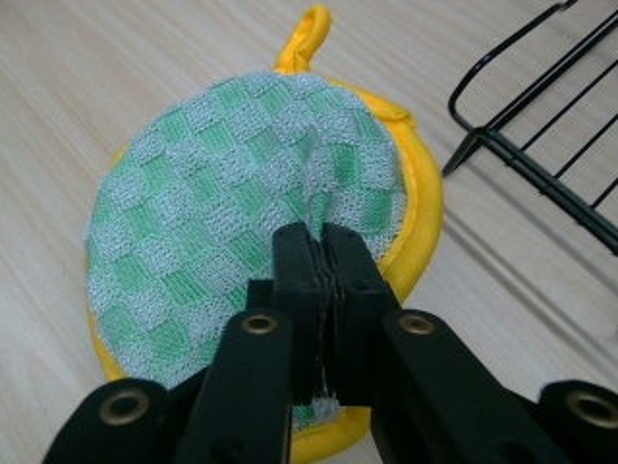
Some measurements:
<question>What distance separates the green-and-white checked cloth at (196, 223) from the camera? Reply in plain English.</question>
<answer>I'd say 12.3 cm.</answer>
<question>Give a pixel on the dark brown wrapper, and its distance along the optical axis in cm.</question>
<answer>I don't see any dark brown wrapper in this image.</answer>
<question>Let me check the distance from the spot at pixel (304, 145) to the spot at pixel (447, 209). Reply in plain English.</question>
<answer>Close to 11.2 cm.</answer>
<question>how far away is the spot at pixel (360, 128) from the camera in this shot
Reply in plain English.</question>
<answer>I'd say 13.0 cm.</answer>
